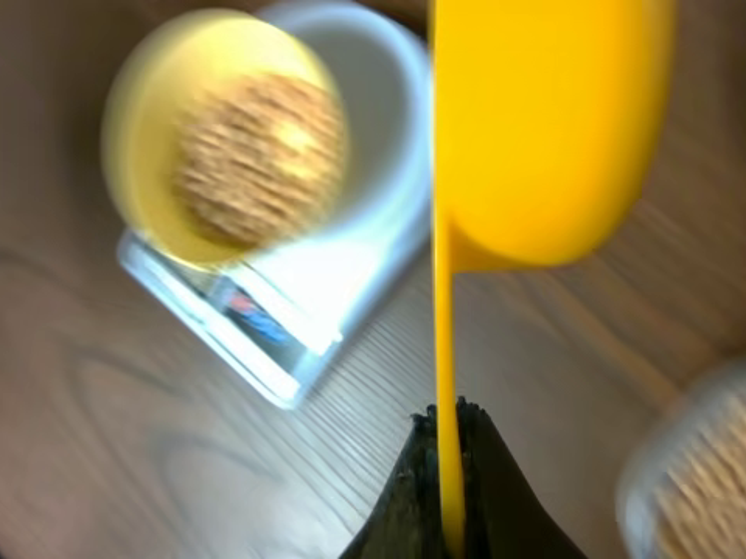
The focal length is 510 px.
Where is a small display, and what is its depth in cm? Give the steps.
Location: (275, 340)
Endpoints: (231, 299), (298, 362)
Apparent size = √((298 − 231)² + (362 − 299)²) = 92 px
Real size ≈ 5.8 cm
Depth = focal length × real size ÷ apparent size = 510 × 5.8 ÷ 92 = 32.2 cm
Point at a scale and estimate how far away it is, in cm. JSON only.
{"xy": [275, 309], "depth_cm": 29.9}
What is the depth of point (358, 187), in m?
0.26
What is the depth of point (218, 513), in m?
0.33
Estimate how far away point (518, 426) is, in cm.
28.8
